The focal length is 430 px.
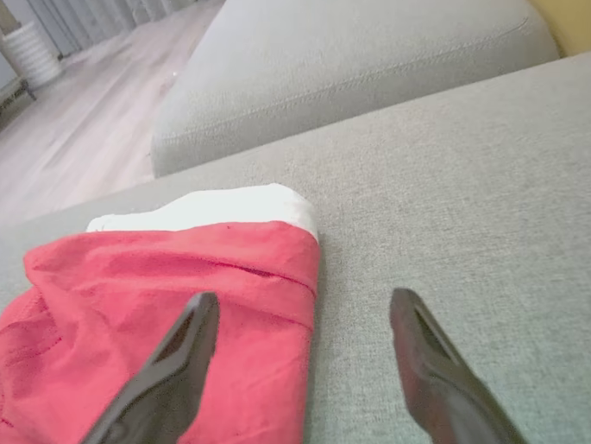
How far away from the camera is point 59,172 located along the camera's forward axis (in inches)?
66.83

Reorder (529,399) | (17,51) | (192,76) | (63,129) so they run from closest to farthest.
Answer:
(529,399) < (192,76) < (63,129) < (17,51)

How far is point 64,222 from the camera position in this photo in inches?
16.16

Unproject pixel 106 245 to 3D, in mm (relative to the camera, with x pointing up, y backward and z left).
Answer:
(-13, -229, 102)

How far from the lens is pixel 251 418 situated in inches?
5.98

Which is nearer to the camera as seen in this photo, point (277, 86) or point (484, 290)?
point (484, 290)

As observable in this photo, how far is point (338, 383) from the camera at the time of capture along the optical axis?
0.175 metres

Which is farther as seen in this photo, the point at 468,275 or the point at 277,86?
the point at 277,86

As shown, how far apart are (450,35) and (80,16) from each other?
3.970 m

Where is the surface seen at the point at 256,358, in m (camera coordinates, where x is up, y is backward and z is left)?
(-0.057, -0.174, 0.016)

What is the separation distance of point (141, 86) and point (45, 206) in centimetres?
95.8

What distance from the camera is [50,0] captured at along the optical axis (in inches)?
141.25

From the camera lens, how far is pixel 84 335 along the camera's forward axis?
0.166 metres

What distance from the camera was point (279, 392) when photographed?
16.2cm

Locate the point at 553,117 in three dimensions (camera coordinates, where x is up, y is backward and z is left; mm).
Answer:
(66, -275, -164)

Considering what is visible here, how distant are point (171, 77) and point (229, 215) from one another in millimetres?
2146

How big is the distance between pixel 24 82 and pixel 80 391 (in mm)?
3401

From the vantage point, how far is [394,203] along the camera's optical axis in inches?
9.95

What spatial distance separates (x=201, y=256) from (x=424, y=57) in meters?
0.428

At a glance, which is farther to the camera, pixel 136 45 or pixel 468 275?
pixel 136 45

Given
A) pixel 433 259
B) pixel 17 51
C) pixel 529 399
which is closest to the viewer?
pixel 529 399

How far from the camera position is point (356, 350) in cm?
18.5

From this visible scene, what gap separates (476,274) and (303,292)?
0.081m
